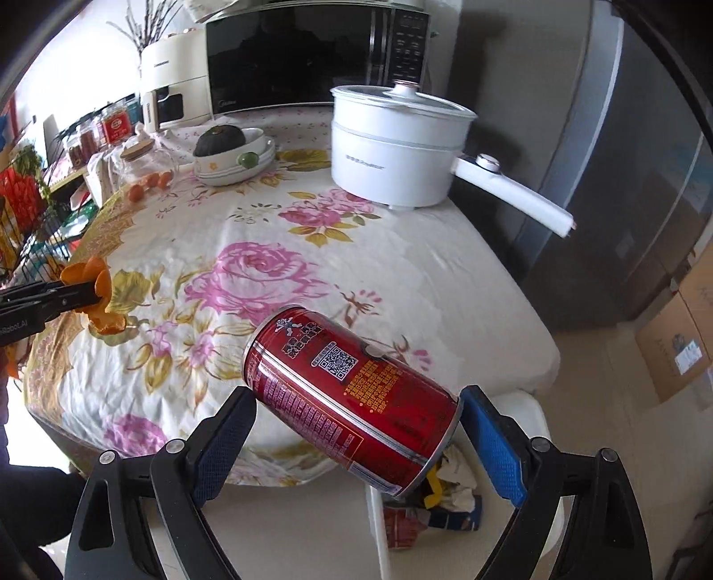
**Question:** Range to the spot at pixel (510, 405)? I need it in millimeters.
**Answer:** Roughly 295 mm.

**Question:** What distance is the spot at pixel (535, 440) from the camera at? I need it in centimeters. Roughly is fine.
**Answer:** Roughly 7 cm.

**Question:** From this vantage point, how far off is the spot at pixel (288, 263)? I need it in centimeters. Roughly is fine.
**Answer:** Roughly 32 cm.

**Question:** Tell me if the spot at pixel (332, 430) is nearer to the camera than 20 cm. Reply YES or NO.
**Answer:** YES.

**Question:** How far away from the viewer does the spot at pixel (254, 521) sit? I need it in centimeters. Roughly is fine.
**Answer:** Roughly 37 cm.

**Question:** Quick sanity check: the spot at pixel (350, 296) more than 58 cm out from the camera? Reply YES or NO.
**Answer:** NO.

